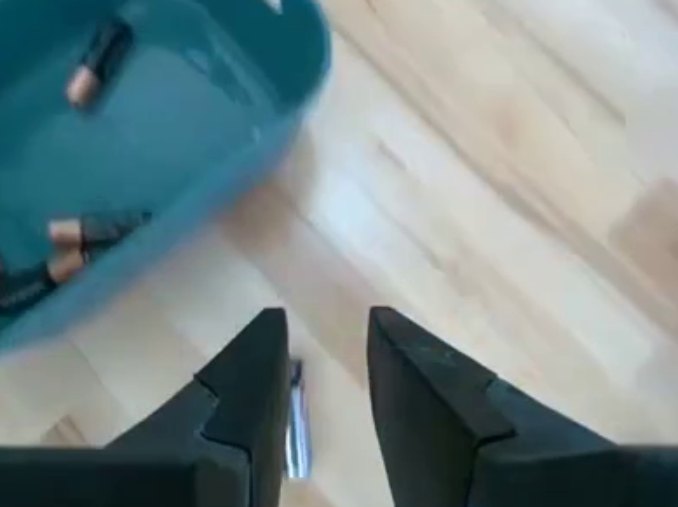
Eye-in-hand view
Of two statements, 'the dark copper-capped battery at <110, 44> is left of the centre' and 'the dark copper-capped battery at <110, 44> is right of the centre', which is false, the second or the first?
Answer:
The second
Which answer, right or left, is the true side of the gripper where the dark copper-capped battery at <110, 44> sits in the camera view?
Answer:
Left
